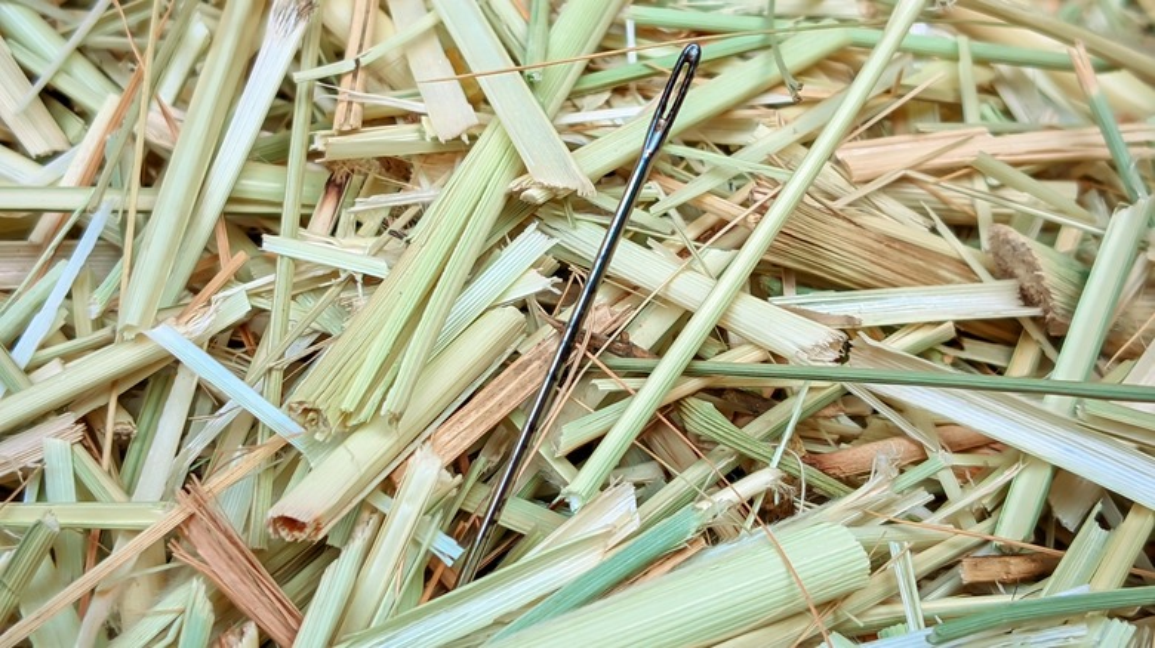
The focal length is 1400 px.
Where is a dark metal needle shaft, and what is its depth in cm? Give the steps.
Position in the image: (587, 298)
Edge pixels: (462, 582), (693, 45)
Size in the image = √((693 − 462)² + (582 − 45)²) = 585 px
Actual size ≈ 4.7 cm
Distance = focal length × actual size ÷ size in the image = 1400 × 4.7 ÷ 585 = 11.2 cm
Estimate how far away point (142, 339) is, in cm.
11.3
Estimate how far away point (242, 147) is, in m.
0.119
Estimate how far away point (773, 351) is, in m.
0.113
